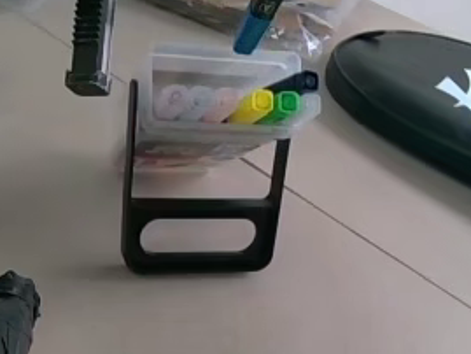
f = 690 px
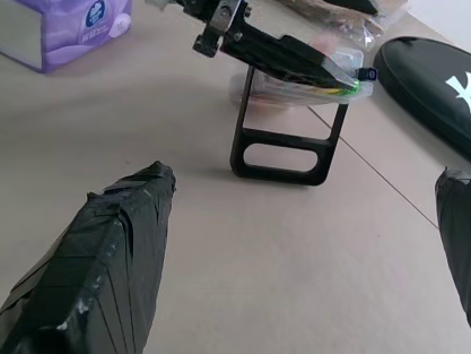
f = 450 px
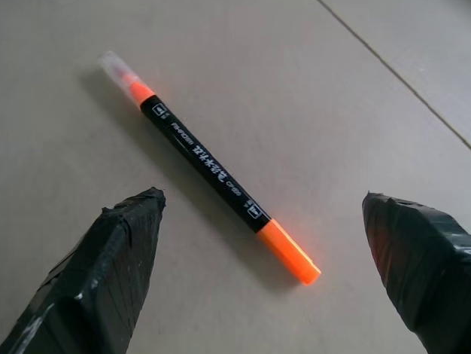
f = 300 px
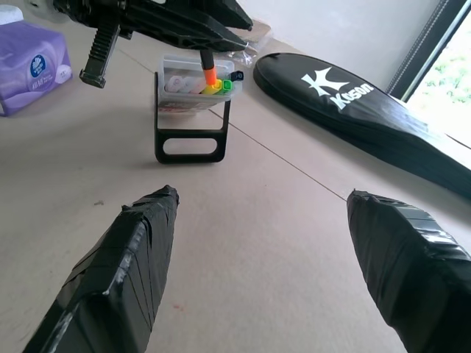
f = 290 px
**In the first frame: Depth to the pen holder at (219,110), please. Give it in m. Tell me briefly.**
0.314 m from the camera.

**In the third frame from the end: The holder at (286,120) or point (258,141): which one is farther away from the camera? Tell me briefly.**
the holder at (286,120)

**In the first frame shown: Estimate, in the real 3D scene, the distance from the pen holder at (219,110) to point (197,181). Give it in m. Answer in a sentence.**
I get 0.106 m.

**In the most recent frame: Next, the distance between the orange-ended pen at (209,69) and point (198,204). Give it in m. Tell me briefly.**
Around 0.128 m.

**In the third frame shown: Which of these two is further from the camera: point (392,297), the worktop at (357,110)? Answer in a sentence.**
The worktop at (357,110) is the more distant one.

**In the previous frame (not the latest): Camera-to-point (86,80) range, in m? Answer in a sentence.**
That's 0.153 m.

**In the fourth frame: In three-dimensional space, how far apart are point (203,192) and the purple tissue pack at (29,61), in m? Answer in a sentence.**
It comes to 0.245 m.

